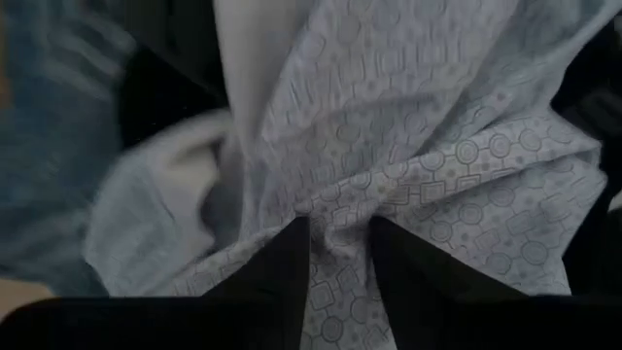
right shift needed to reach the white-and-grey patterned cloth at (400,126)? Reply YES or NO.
YES.
